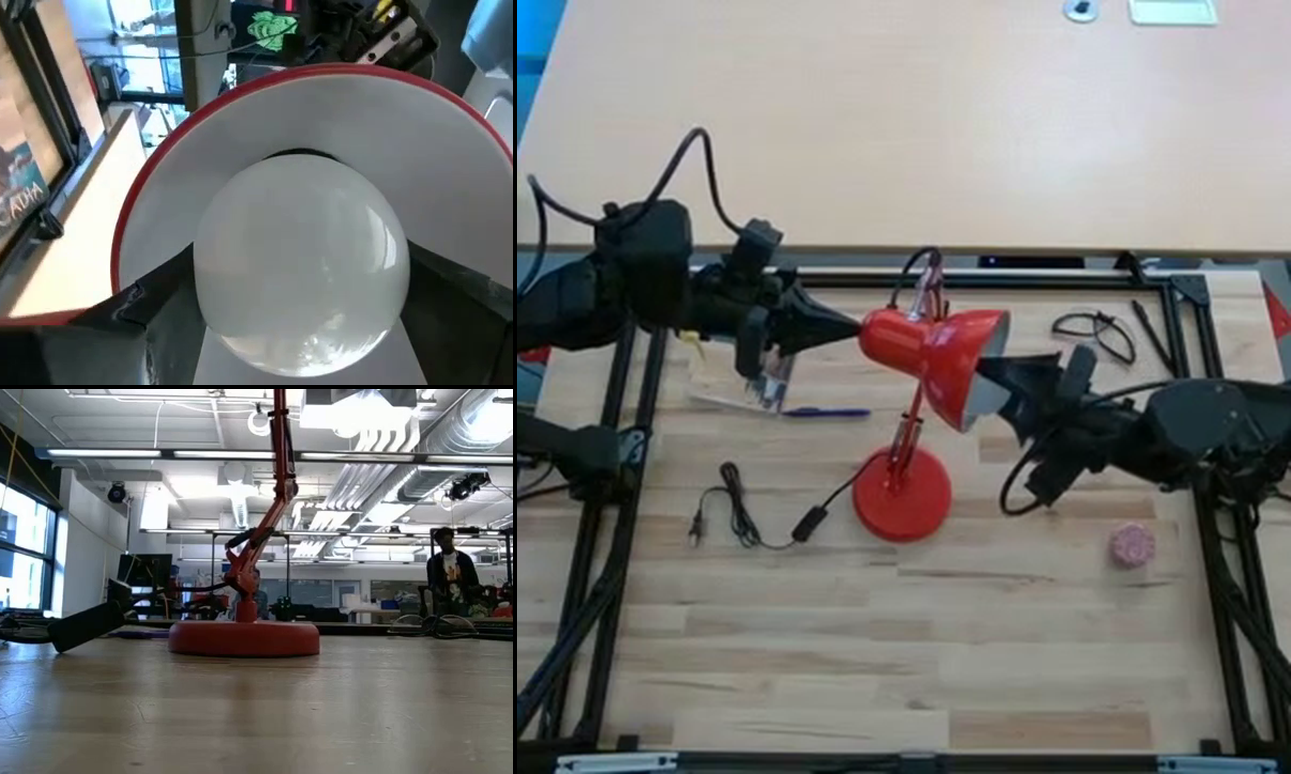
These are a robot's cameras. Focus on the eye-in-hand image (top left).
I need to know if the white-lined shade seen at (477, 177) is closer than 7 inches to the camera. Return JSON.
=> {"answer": true}
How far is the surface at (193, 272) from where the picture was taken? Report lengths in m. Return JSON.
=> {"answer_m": 0.084}
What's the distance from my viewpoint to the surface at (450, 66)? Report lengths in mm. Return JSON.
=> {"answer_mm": 3416}
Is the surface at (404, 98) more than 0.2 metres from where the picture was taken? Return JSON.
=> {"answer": false}
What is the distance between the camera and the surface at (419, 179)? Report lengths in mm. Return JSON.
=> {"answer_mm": 114}
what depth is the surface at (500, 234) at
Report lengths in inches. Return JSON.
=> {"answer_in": 4.4}
